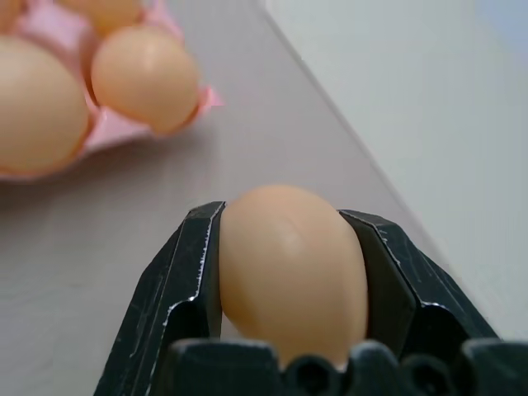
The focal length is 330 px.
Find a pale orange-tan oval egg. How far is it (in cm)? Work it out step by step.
Position in the image: (44, 119)
Opposite edges: (44, 50), (44, 171)
Size in pixels = 171 − 50 = 121 px
Real size ≈ 3.7 cm
Distance = focal length × real size / size in pixels = 330 × 3.7 / 121 = 10.1 cm
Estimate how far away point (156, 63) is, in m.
0.117
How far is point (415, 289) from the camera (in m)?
0.061
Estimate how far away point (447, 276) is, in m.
0.064
